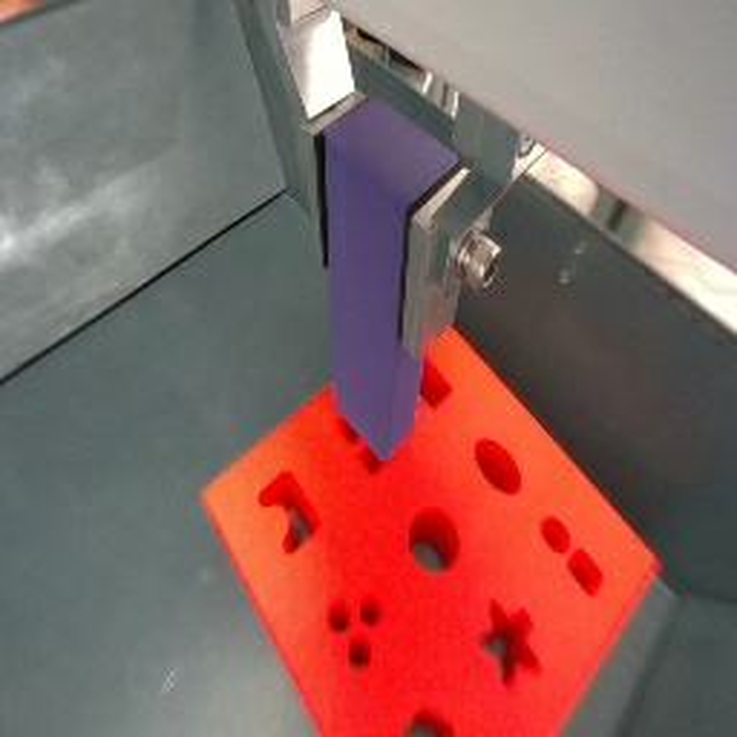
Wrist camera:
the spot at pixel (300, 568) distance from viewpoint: 296 millimeters
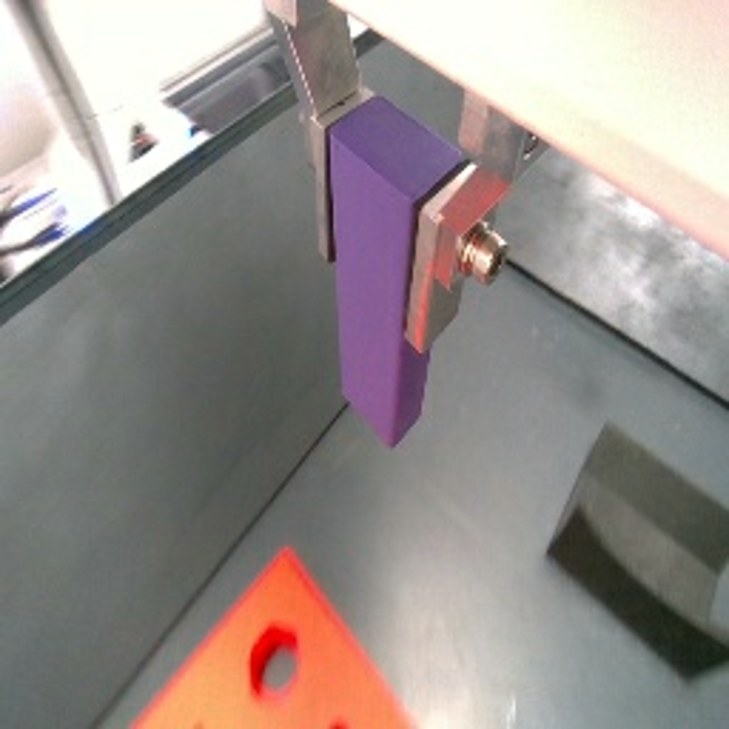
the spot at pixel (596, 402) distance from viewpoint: 459 millimeters
